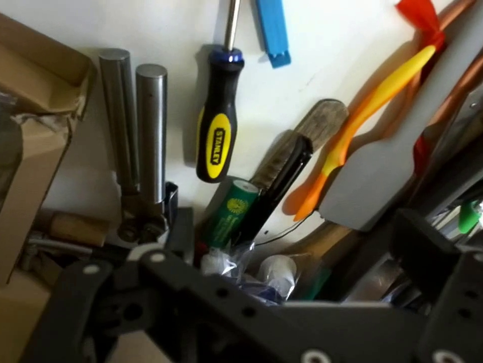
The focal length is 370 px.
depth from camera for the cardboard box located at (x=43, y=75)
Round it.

about 23 cm

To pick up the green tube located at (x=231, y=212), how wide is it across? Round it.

about 2 cm

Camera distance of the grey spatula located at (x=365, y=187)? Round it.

about 29 cm

